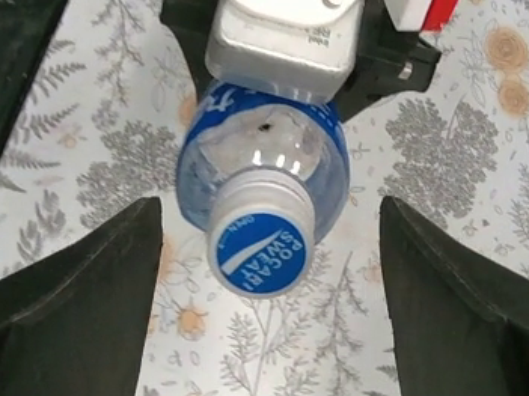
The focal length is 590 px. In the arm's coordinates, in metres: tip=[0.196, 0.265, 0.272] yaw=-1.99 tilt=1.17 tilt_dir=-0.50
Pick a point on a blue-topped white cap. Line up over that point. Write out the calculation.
Blue-topped white cap: at (262, 219)
Spot straight below the gripper: (263, 217)
Gap right in the picture ~ -0.001 m
Gap up in the picture ~ 0.000 m
Picture right, in the arm's axes = (cos(yaw), sin(yaw)) = (cos(-1.99), sin(-1.99)) = (-0.407, -0.913)
Picture up, in the arm's axes = (-sin(yaw), cos(yaw)) = (0.913, -0.407)
Move = gap right * picture right + gap up * picture up = -0.001 * (-0.407, -0.913) + 0.000 * (0.913, -0.407) = (0.000, 0.001) m
Target = tip + move = (0.196, 0.265) + (0.000, 0.001) = (0.196, 0.266) m
Distance to move = sqrt(0.000**2 + 0.001**2) = 0.001 m
Already lined up (within 0.02 m)? 0.001 < 0.02, so yes
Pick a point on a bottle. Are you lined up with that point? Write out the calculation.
Bottle: at (262, 163)
Spot straight below the gripper: (263, 217)
Gap right in the picture ~ 0.002 m
Gap up in the picture ~ 0.018 m
Picture right, in the arm's axes = (cos(yaw), sin(yaw)) = (cos(-1.99), sin(-1.99)) = (-0.407, -0.913)
Picture up, in the arm's axes = (-sin(yaw), cos(yaw)) = (0.913, -0.407)
Move = gap right * picture right + gap up * picture up = 0.002 * (-0.407, -0.913) + 0.018 * (0.913, -0.407) = (0.016, -0.009) m
Target = tip + move = (0.196, 0.265) + (0.016, -0.009) = (0.212, 0.256) m
Distance to move = sqrt(0.016**2 + (-0.009)**2) = 0.018 m
Lined up (within 0.02 m)? 0.018 < 0.02, so yes
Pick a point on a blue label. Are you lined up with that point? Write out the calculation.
Blue label: at (262, 250)
Spot straight below the gripper: (263, 217)
Gap right in the picture ~ 0.001 m
Gap up in the picture ~ -0.009 m
Picture right, in the arm's axes = (cos(yaw), sin(yaw)) = (cos(-1.99), sin(-1.99)) = (-0.407, -0.913)
Picture up, in the arm's axes = (-sin(yaw), cos(yaw)) = (0.913, -0.407)
Move = gap right * picture right + gap up * picture up = 0.001 * (-0.407, -0.913) + (-0.009) * (0.913, -0.407) = (-0.009, 0.003) m
Target = tip + move = (0.196, 0.265) + (-0.009, 0.003) = (0.187, 0.268) m
Distance to move = sqrt((-0.009)**2 + 0.003**2) = 0.009 m
Lined up (within 0.02 m)? 0.009 < 0.02, so yes
